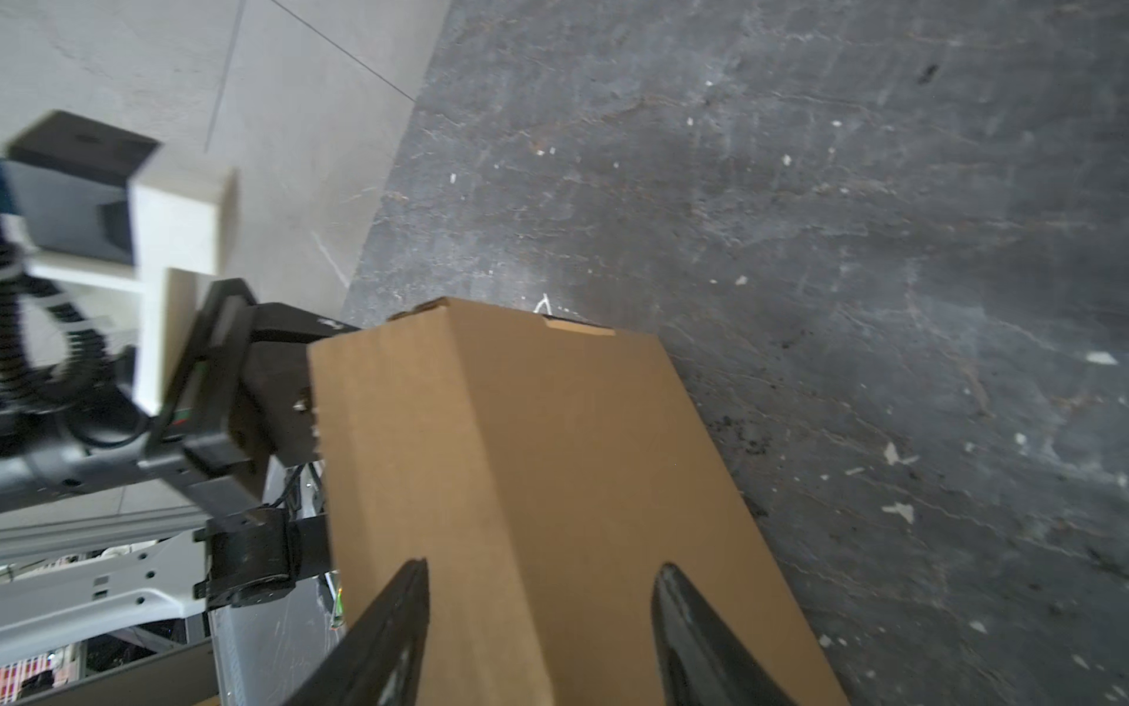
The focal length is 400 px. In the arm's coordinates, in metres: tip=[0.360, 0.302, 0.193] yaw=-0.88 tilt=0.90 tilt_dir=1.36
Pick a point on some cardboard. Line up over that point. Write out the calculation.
Cardboard: at (519, 452)
Going straight down, the gripper lands at: (661, 522)
Offset right in the picture ~ -0.023 m
Offset up in the picture ~ 0.027 m
Picture right, in the arm's axes = (cos(yaw), sin(yaw)) = (cos(-0.88), sin(-0.88)) = (0.637, -0.771)
Picture up, in the arm's axes = (-sin(yaw), cos(yaw)) = (0.771, 0.637)
Move = offset right * picture right + offset up * picture up = -0.023 * (0.637, -0.771) + 0.027 * (0.771, 0.637) = (0.006, 0.035) m
Goal = tip + move = (0.360, 0.302) + (0.006, 0.035) = (0.366, 0.337) m
Distance to move = sqrt(0.006**2 + 0.035**2) = 0.036 m
Lined up before the move (within 0.02 m)? 0.036 >= 0.02, so no
